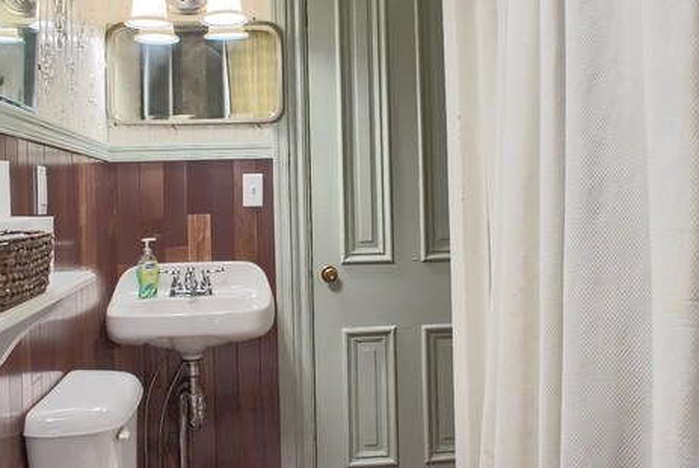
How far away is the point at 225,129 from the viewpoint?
7.28 ft

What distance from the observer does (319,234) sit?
7.37ft

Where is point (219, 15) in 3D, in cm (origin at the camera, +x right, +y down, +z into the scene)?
(-47, -78, 213)

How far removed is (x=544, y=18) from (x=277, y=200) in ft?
4.57

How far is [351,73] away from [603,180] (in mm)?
1494

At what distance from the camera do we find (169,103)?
7.17 ft

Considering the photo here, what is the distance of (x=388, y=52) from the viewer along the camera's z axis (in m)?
2.26

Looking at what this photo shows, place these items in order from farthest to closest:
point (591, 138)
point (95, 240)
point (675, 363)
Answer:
point (95, 240) → point (591, 138) → point (675, 363)

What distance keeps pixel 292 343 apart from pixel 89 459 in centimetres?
101

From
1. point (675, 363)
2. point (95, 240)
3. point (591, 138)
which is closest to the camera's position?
point (675, 363)

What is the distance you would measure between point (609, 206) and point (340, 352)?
1.50 metres

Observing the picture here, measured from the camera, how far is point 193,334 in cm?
182

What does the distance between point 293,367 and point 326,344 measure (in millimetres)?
149

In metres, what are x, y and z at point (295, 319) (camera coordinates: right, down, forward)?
(-0.20, 0.32, 2.24)

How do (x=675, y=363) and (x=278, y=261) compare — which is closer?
(x=675, y=363)

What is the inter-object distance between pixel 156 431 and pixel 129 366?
261 mm

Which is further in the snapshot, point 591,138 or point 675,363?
point 591,138

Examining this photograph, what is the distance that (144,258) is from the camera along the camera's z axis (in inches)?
82.8

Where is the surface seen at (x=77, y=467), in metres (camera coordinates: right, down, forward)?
(-0.59, 0.51, 1.30)

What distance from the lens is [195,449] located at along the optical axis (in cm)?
224

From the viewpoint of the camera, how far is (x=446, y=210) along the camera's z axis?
2.33 m

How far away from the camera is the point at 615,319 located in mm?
896
